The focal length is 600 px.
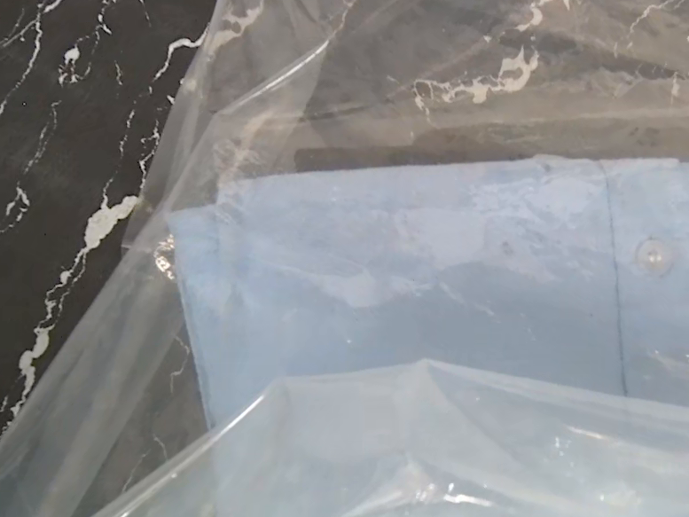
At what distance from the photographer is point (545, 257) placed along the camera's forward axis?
0.183 m

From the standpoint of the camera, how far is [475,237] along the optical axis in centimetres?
19.1

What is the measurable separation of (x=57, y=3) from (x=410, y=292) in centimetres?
24.8

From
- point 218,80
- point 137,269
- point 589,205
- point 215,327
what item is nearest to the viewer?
point 589,205

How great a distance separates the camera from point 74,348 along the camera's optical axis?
0.273 meters

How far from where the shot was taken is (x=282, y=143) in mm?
295

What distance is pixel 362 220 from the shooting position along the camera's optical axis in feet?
0.664

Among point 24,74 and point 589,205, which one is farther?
point 24,74

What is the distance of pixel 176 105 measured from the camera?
313 millimetres

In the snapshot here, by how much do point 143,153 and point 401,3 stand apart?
138 millimetres

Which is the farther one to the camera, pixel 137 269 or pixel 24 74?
pixel 24 74

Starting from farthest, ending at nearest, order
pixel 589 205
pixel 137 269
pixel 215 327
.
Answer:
pixel 137 269 → pixel 215 327 → pixel 589 205

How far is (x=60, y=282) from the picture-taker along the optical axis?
28.7 centimetres

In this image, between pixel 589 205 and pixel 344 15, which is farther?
pixel 344 15

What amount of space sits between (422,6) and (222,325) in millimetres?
190

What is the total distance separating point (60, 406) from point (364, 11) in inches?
8.35

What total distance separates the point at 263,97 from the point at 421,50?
3.01 inches

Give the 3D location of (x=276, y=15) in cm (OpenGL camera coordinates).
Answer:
(-2.7, 10.9, -32.5)

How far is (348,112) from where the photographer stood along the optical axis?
29.5cm

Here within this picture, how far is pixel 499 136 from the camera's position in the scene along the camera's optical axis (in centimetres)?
27.6

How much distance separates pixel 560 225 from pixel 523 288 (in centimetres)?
2.3

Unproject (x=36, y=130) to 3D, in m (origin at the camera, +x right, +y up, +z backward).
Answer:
(-0.127, 0.050, -0.320)

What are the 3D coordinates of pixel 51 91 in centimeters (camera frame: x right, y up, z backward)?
(-12.3, 6.8, -32.7)
